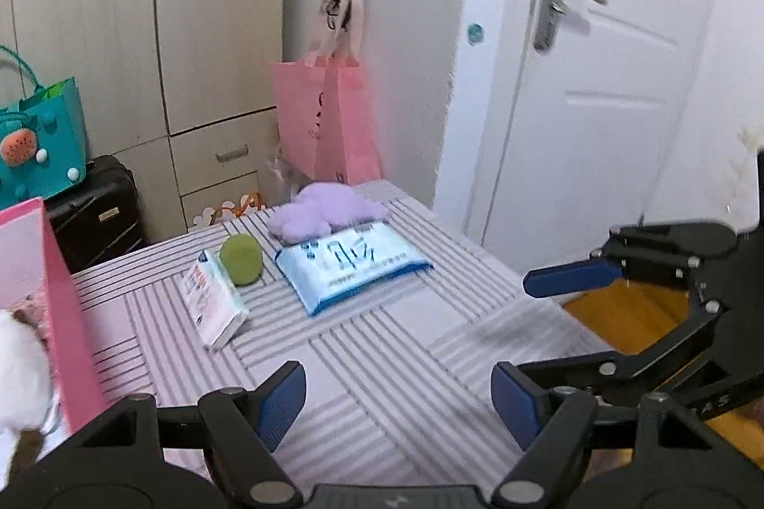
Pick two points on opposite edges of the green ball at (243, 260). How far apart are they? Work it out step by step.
Actual size ≈ 4.8 cm
Endpoints: (230, 234), (255, 283)
Size in the image = √((255 − 230)² + (283 − 234)²) = 55 px
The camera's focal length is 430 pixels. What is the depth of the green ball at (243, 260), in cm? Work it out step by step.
Distance from the camera = focal length × actual size / size in the image = 430 × 4.8 / 55 = 37.5 cm
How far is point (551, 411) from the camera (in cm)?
10.5
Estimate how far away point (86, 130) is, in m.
0.78
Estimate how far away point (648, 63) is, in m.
0.83
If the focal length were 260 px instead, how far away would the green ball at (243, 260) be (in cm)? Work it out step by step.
Distance from the camera = focal length × actual size / size in the image = 260 × 4.8 / 55 = 22.7 cm
